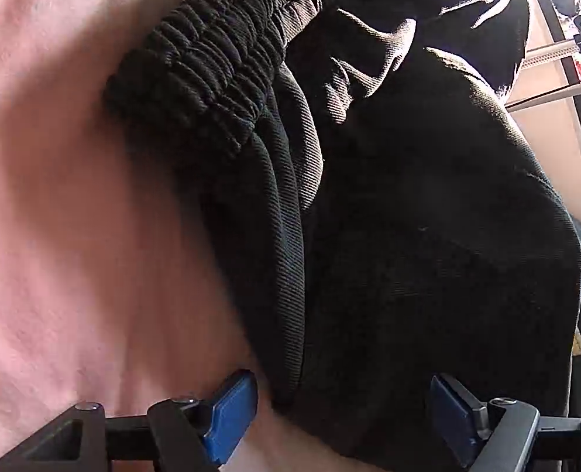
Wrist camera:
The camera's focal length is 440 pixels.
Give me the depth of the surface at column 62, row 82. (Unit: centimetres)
11.1 cm
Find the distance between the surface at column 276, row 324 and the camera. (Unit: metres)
0.168 m
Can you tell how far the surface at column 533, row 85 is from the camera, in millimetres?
1384 mm
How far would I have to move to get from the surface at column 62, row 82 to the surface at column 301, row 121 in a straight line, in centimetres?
10.1 cm
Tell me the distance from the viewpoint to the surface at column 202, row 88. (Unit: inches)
5.2 in
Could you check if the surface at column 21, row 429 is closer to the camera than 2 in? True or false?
false
